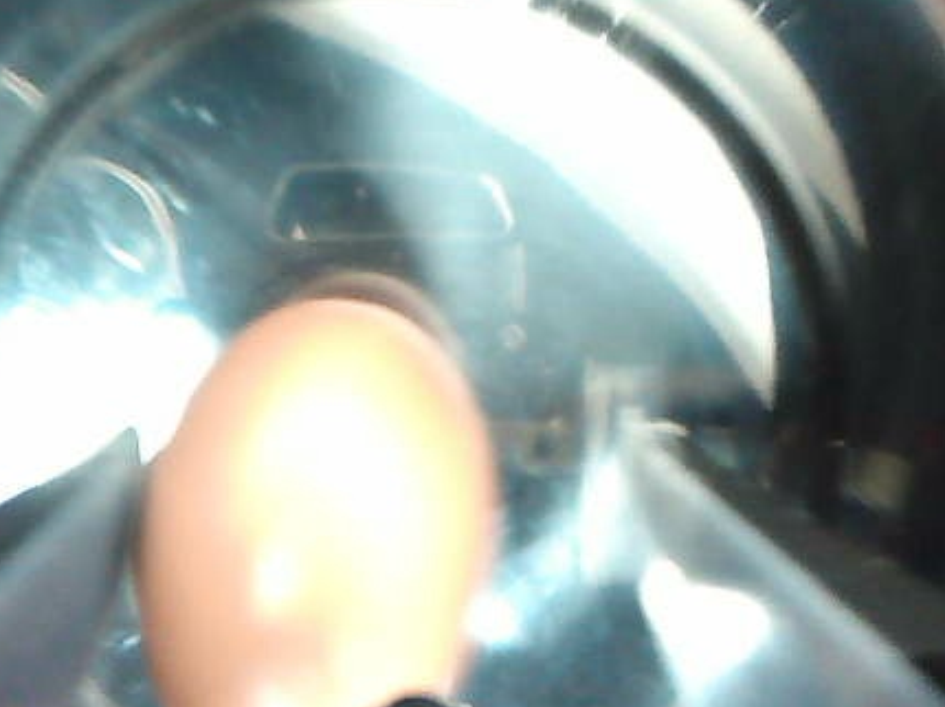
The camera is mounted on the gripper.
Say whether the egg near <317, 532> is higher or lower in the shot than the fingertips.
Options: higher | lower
lower
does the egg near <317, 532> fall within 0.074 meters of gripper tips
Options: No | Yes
Yes
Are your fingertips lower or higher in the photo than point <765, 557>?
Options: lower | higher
higher
